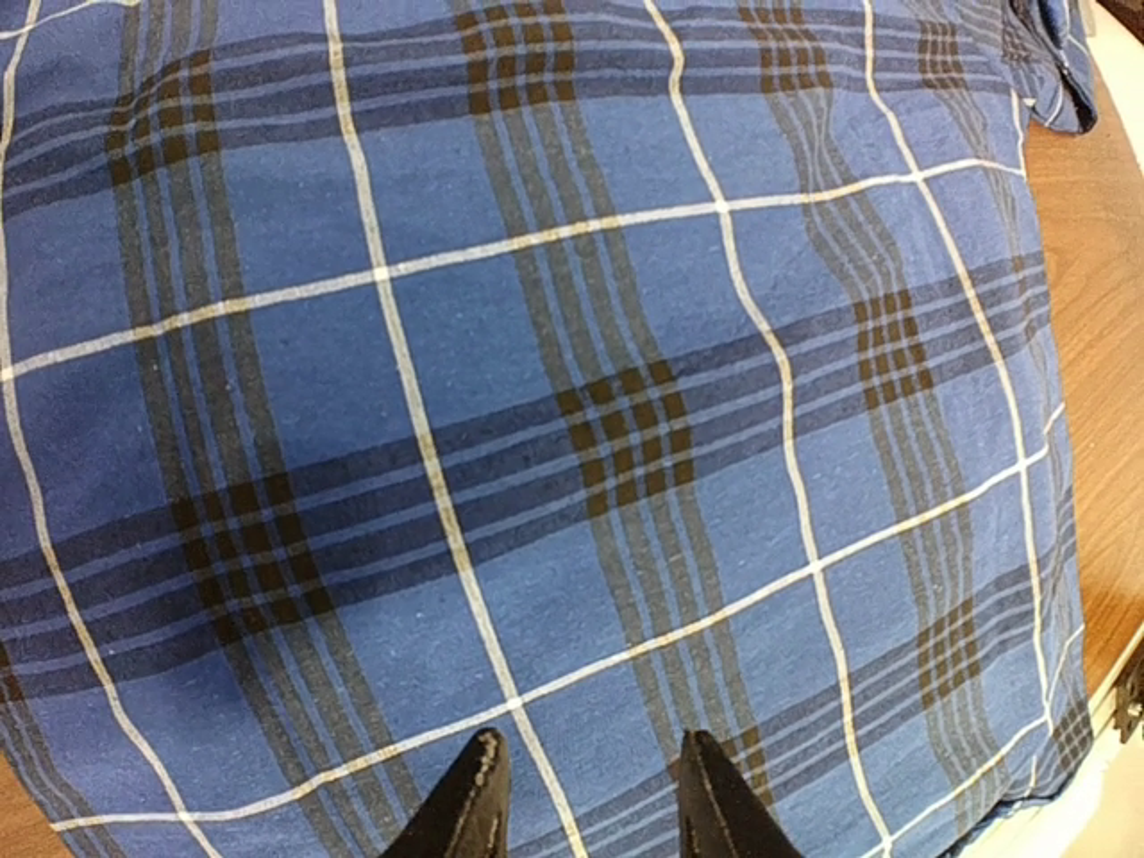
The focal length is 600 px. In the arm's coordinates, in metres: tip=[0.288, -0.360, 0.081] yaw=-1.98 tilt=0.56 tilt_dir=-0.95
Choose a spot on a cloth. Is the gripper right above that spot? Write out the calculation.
Cloth: at (558, 374)
Where the gripper would land: (516, 651)
Offset right in the picture ~ 0.011 m
Offset up in the picture ~ 0.077 m
Picture right, in the arm's axes = (cos(yaw), sin(yaw)) = (cos(-1.98), sin(-1.98)) = (-0.398, -0.917)
Picture up, in the arm's axes = (-sin(yaw), cos(yaw)) = (0.917, -0.398)
Move = offset right * picture right + offset up * picture up = 0.011 * (-0.398, -0.917) + 0.077 * (0.917, -0.398) = (0.066, -0.041) m
Goal = tip + move = (0.288, -0.360) + (0.066, -0.041) = (0.354, -0.401) m
Distance to move = sqrt(0.066**2 + (-0.041)**2) = 0.078 m
Lined up (within 0.02 m)? 0.078 >= 0.02, so no
